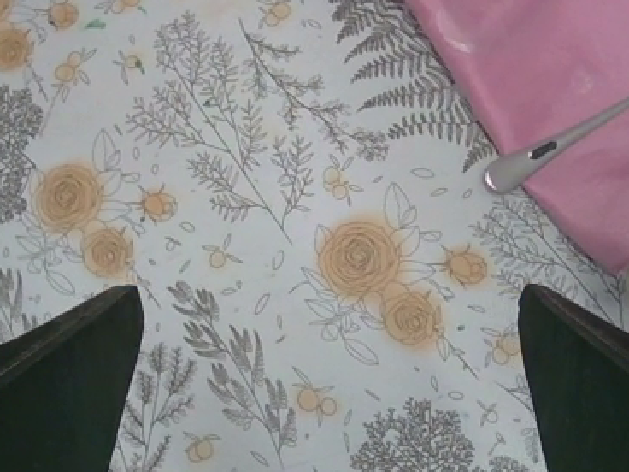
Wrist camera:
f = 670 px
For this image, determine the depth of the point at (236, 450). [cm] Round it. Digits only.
35
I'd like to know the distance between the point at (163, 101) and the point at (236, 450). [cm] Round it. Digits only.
20
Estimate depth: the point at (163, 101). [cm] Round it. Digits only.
39
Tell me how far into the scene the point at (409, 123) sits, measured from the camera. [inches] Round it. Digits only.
14
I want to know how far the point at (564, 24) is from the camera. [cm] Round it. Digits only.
36
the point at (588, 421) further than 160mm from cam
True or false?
false
